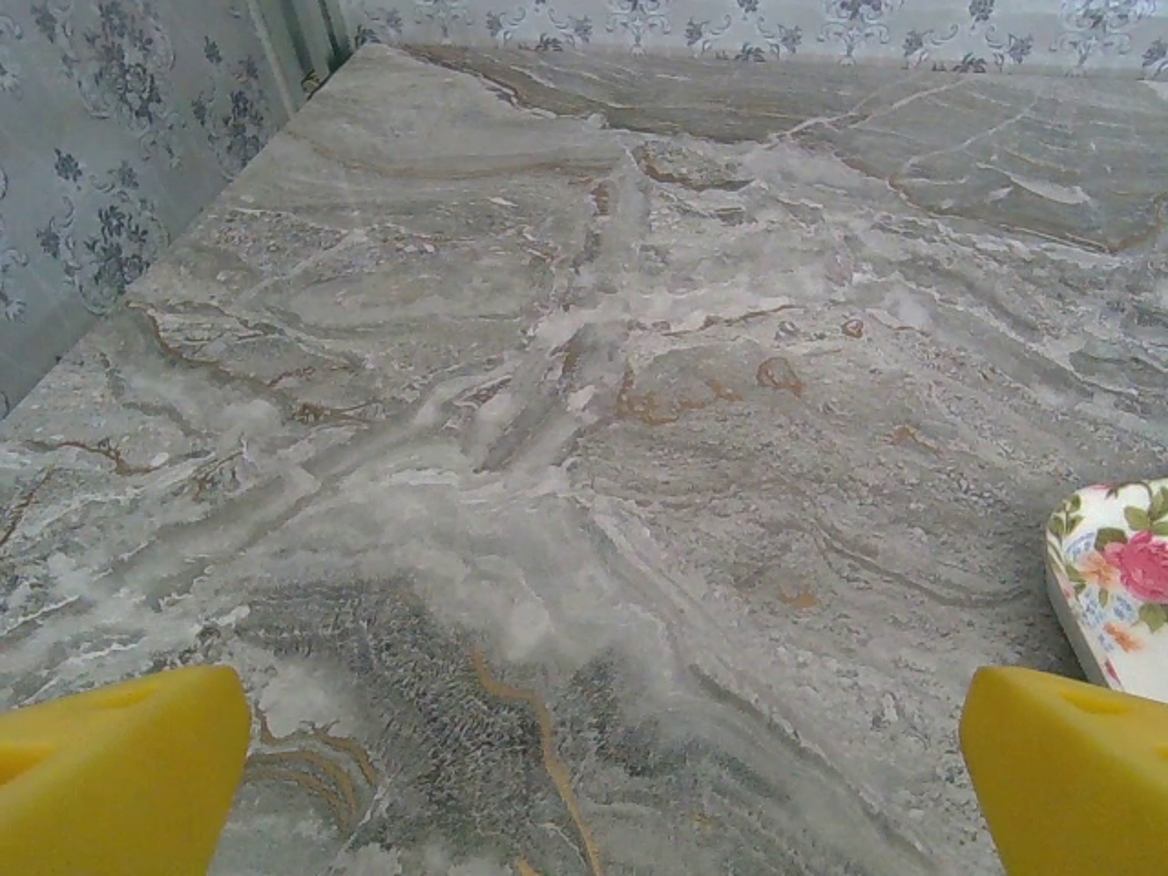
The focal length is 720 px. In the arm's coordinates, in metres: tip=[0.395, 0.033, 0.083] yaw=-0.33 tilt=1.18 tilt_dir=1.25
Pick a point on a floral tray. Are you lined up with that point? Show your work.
Floral tray: at (1108, 530)
Where the gripper would land if lowered vertically: (611, 834)
Offset right in the image: about 0.120 m
Offset up in the image: about 0.062 m
Image right, in the arm's axes = (cos(yaw), sin(yaw)) = (cos(-0.33), sin(-0.33)) = (0.946, -0.324)
Image up, in the arm's axes = (-sin(yaw), cos(yaw)) = (0.324, 0.946)
Move = offset right * image right + offset up * image up = 0.120 * (0.946, -0.324) + 0.062 * (0.324, 0.946) = (0.134, 0.020) m
New position = tip + move = (0.395, 0.033) + (0.134, 0.020) = (0.529, 0.053) m
Distance to move = sqrt(0.134^2 + 0.020^2) = 0.135 m
Lined up (within 0.02 m)? 0.135 >= 0.02, so no
